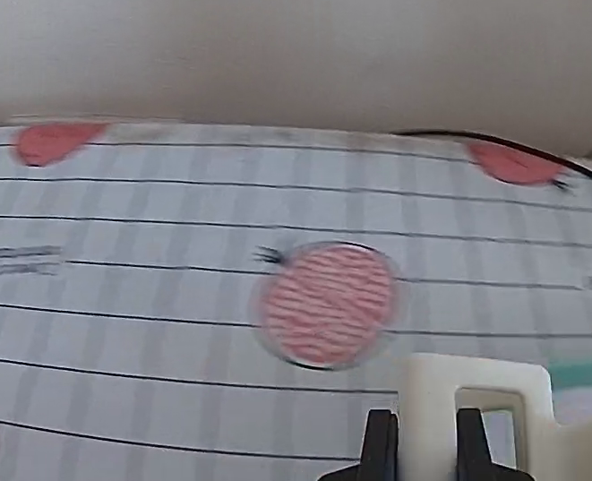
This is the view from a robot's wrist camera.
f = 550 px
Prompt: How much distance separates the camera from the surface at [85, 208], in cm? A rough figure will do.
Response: 29 cm

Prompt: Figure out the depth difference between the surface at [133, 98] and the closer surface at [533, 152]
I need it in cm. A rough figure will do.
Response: 9 cm

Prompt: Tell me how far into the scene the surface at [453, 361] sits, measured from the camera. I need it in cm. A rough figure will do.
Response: 11 cm

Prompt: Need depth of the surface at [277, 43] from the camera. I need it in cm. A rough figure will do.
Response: 36 cm

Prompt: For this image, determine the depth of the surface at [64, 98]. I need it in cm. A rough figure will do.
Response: 41 cm

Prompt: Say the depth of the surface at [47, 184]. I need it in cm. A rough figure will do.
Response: 30 cm

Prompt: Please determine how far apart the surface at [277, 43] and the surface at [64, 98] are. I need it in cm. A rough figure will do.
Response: 18 cm

